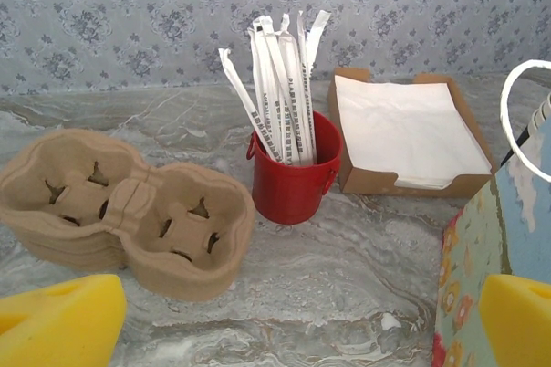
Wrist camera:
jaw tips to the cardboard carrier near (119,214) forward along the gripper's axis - 180 millimetres
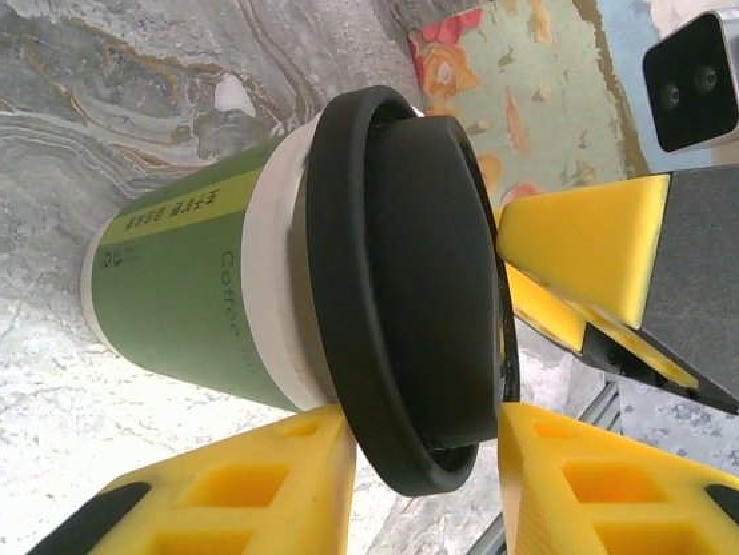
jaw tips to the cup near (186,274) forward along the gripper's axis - 35 millimetres
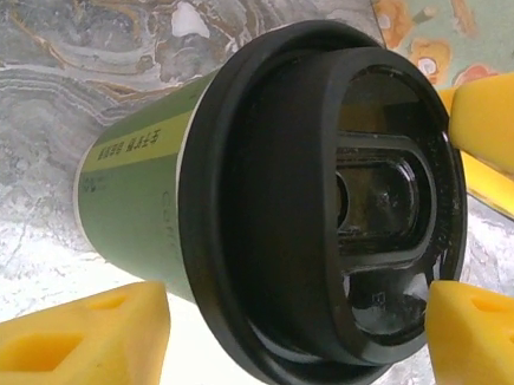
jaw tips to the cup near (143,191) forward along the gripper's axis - 34 millimetres
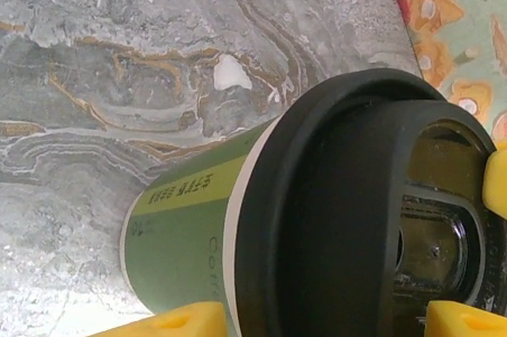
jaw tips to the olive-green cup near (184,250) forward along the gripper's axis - 26 millimetres
